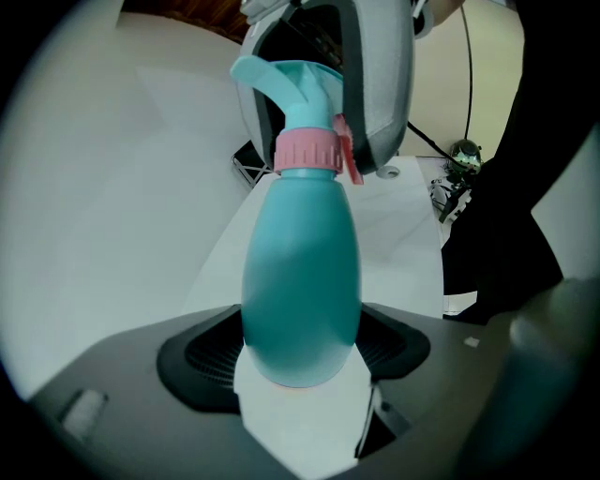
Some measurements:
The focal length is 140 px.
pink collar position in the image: <307, 150>
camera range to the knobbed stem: not visible
